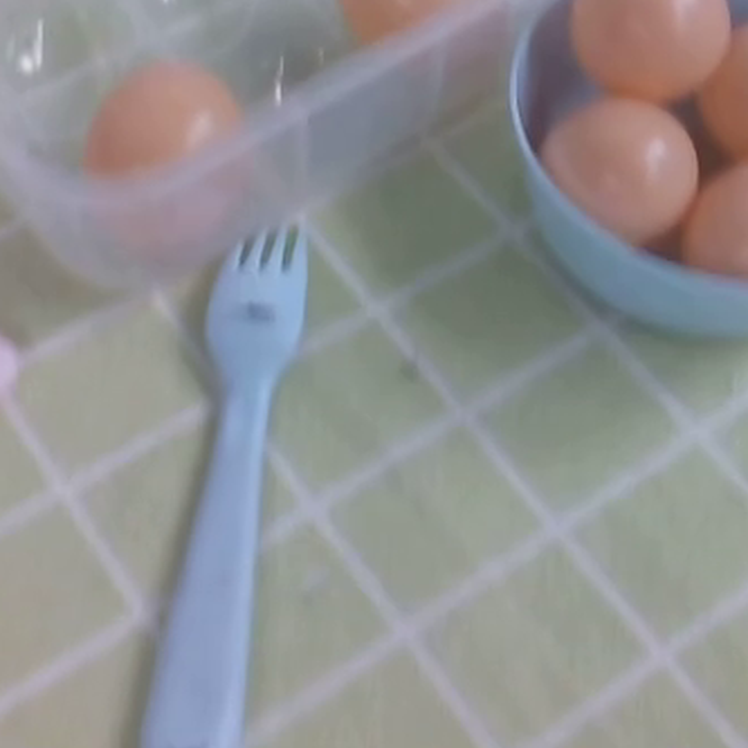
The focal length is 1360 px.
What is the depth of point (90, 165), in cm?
35.4
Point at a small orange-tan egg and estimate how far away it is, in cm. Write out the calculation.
Location: (618, 156)
Edge pixels: (576, 112), (681, 217)
Span in the image = sqrt((681 - 576)**2 + (217 - 112)**2) = 148 px
Real span ~ 3.9 cm
Depth = focal length * real span / span in the image = 1360 * 3.9 / 148 = 35.8 cm
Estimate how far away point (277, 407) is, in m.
0.350
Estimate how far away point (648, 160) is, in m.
0.346
